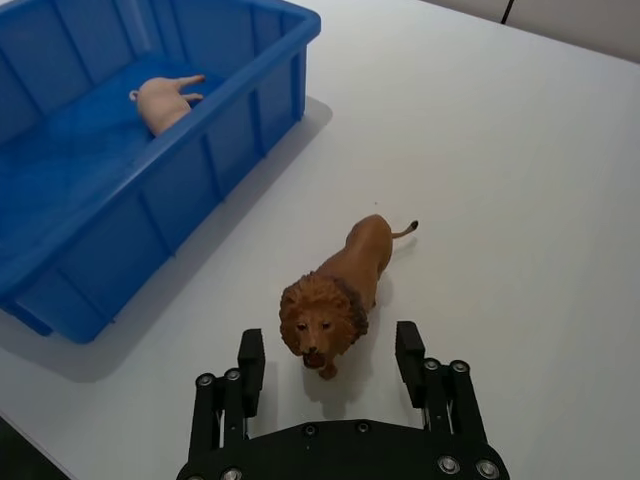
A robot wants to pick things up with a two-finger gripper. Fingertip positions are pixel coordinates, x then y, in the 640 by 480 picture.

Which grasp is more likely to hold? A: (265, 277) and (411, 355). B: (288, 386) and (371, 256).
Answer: A

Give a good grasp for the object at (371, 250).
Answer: [[293, 265], [397, 317]]

